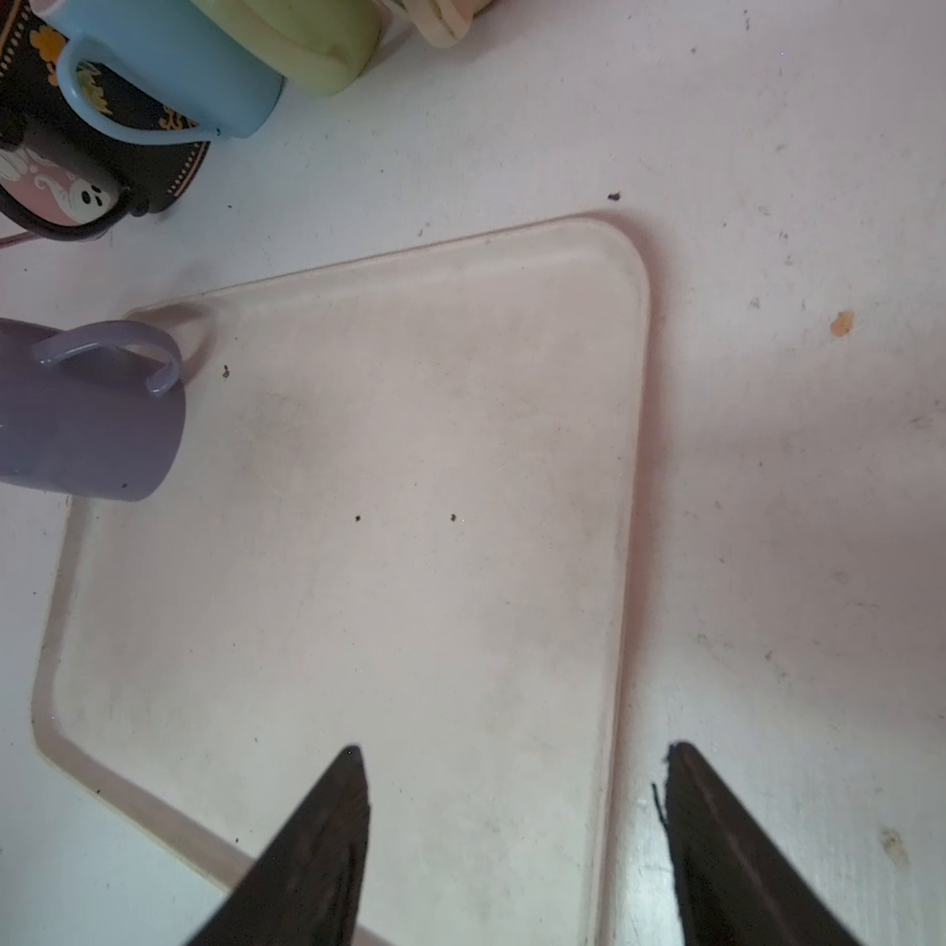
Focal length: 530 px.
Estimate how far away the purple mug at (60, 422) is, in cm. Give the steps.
Physical size ≈ 8.4 cm
Opposite edges: (54, 490), (69, 330)
Apparent size = sqrt((69 - 54)^2 + (490 - 330)^2) = 161 px
Distance from the camera = focal length * physical size / apparent size = 530 * 8.4 / 161 = 27.7 cm
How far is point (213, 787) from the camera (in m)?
0.26
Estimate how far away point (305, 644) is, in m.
0.24
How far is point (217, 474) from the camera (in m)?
0.30
